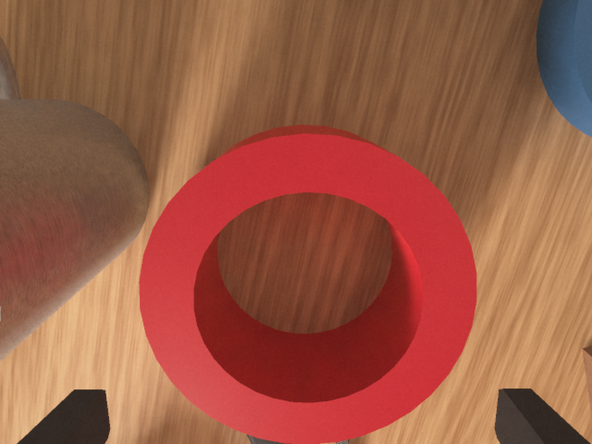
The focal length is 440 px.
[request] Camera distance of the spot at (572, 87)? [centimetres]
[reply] 15.8 cm
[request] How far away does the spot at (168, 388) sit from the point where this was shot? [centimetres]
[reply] 21.1 cm
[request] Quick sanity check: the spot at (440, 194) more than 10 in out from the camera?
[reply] No
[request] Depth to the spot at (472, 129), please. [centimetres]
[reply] 17.9 cm
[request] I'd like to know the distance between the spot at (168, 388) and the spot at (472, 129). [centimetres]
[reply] 17.8 cm
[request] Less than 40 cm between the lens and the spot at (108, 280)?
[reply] Yes
